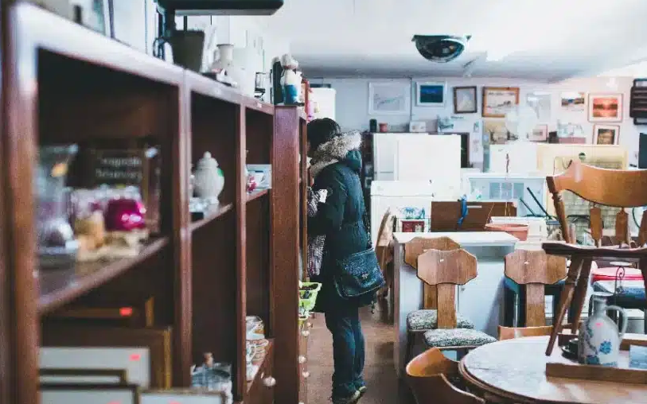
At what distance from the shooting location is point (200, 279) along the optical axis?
7.01 feet

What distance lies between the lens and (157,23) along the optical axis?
2888 millimetres

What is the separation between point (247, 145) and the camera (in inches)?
123

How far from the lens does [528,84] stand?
1143 centimetres

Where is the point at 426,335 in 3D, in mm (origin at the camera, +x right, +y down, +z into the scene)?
(642, 827, 4419)

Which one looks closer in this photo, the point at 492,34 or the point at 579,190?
the point at 579,190

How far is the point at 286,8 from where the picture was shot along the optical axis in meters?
5.84

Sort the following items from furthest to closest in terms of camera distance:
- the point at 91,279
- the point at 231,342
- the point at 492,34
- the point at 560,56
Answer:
the point at 560,56, the point at 492,34, the point at 231,342, the point at 91,279

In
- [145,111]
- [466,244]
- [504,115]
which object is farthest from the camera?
[504,115]

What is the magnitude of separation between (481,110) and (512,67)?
163cm

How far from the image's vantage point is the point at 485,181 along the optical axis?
29.9 feet

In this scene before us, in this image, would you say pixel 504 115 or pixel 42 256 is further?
pixel 504 115

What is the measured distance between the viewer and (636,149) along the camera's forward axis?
1153cm

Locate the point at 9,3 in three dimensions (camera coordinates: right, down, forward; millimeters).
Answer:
(-330, -209, 769)

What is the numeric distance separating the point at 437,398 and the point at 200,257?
3.74 ft

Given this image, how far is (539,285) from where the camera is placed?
452 centimetres

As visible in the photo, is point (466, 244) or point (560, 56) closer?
point (466, 244)

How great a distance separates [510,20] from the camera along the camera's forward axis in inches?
251

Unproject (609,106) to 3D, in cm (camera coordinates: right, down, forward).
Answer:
(461, -155, 1154)

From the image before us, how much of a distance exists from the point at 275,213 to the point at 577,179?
4.09 ft

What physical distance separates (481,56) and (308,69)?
2679 mm

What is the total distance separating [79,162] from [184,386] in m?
0.52

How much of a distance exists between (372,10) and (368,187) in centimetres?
519
